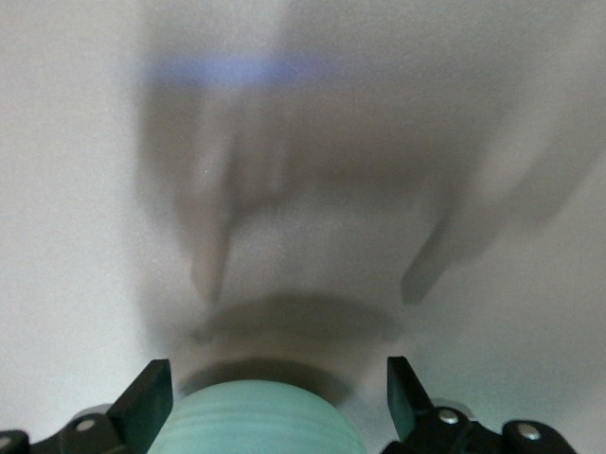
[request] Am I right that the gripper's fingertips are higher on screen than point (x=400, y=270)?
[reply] no
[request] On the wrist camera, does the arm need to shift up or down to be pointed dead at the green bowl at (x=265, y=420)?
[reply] down
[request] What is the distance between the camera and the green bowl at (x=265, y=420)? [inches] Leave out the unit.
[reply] 6.0
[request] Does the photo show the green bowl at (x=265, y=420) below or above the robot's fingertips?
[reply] below
